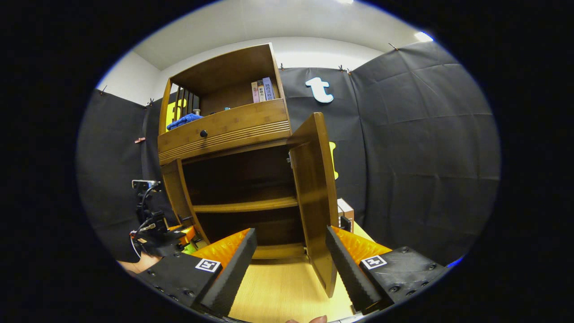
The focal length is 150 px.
**If I'm looking through this camera, how far away is the wooden shoe cabinet at column 226, row 130? (in mm) A rough figure will do.**
431

**What is the distance between the point at column 186, row 152 and the wooden shoe cabinet at column 226, row 130, measured point to point? (in mm) A rough figure will do.**
186

**Relative to the camera, is the point at column 237, row 192 nearer than the knob at column 203, row 133? Return a boolean.**
false

